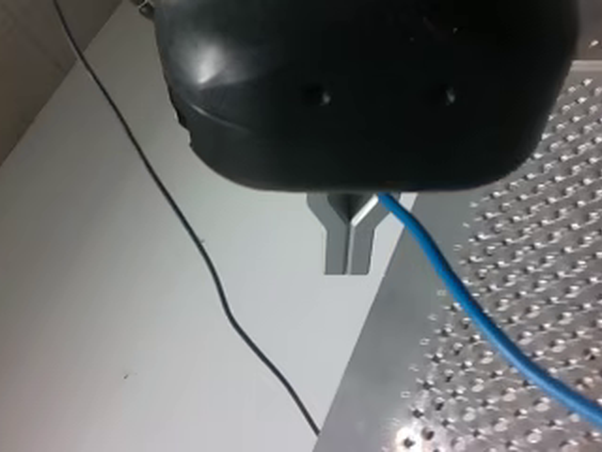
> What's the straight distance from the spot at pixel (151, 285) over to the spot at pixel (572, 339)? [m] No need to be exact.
1.3 m
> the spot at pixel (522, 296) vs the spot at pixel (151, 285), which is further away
the spot at pixel (151, 285)
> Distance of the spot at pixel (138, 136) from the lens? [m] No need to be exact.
2.0 m
